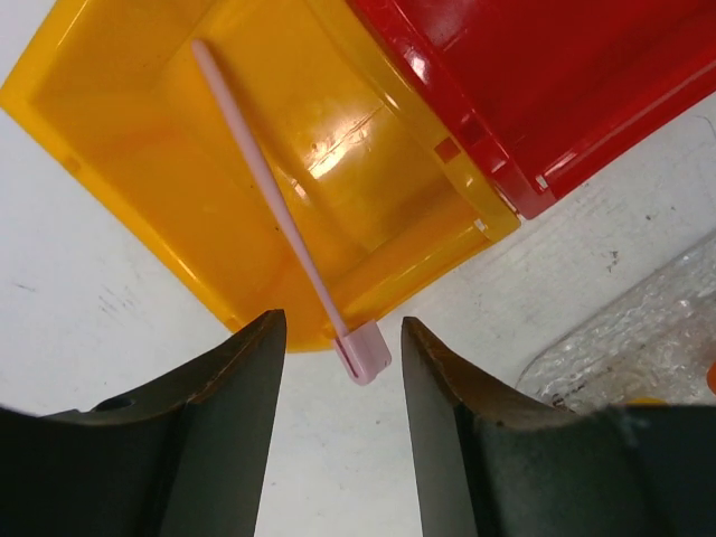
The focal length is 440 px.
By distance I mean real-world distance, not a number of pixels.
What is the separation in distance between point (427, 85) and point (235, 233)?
11.7cm

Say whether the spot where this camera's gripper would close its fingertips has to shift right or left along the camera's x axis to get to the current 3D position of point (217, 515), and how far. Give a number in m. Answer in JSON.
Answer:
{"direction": "left", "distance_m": 0.022}

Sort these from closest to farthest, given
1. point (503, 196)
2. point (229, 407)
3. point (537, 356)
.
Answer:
point (229, 407) → point (503, 196) → point (537, 356)

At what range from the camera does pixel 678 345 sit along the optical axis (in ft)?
0.80

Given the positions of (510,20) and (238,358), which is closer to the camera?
(238,358)

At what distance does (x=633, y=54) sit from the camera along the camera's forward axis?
0.604 ft

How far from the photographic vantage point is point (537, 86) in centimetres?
20.0

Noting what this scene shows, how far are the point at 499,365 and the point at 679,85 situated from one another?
6.68 inches

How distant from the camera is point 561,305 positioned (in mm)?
247

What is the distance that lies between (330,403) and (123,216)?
0.610 feet

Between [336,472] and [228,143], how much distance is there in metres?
0.25

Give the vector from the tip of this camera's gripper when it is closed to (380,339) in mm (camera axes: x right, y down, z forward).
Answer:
(18, 16, 72)

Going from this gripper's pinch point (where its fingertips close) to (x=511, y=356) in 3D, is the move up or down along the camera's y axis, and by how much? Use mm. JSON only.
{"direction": "down", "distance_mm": 33}

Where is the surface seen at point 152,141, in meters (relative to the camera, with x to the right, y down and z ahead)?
(-0.095, -0.062, 0.204)

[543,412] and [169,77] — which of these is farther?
[169,77]

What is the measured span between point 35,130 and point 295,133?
0.11 meters

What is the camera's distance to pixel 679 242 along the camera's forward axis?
0.730ft

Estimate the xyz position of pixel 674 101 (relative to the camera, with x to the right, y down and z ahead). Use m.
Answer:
(0.119, -0.064, 0.162)

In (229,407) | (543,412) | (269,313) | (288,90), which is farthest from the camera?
(288,90)

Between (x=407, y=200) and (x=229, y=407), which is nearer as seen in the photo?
(x=229, y=407)

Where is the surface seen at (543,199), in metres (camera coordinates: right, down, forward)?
(0.076, -0.030, 0.178)

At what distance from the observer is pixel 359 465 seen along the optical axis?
32.4cm

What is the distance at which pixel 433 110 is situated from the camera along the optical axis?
0.14 metres

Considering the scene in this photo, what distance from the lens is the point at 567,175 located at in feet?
0.58

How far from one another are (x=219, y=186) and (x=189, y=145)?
26 mm

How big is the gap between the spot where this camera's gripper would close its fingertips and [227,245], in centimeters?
8.2

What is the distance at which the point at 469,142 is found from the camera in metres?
0.14
